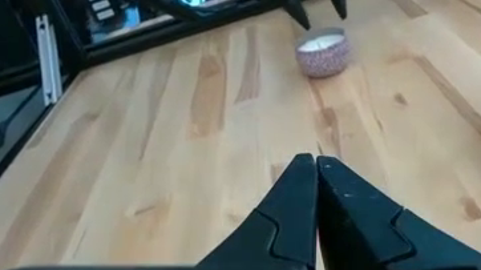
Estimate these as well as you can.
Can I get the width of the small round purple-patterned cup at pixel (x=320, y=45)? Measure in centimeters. 5.6 centimeters
